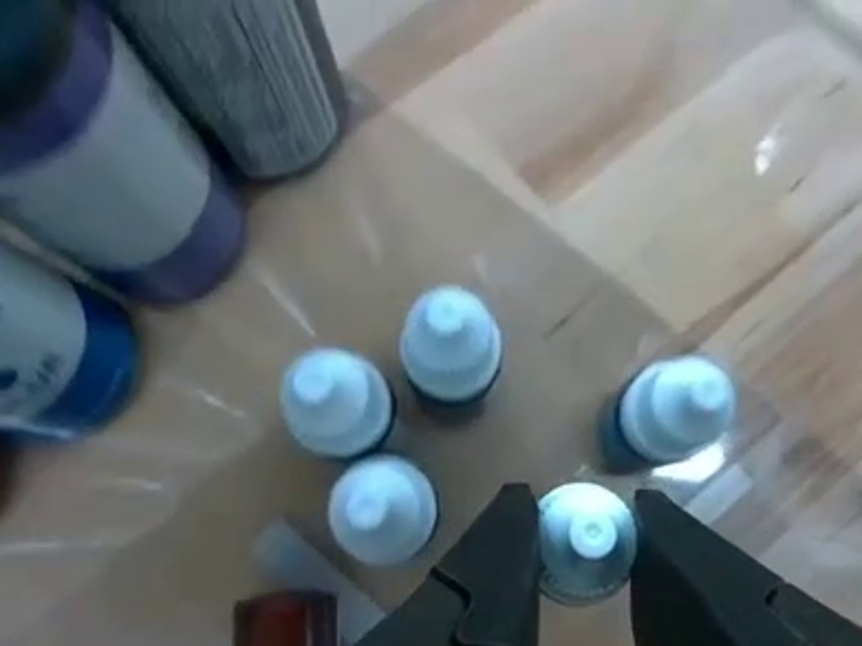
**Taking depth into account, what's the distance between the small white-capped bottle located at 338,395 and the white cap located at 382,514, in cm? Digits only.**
2.0

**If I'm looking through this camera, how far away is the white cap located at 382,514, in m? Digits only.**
0.111

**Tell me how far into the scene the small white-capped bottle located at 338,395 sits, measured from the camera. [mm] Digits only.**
111

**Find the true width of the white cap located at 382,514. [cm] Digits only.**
1.7

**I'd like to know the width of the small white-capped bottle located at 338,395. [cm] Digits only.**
1.9

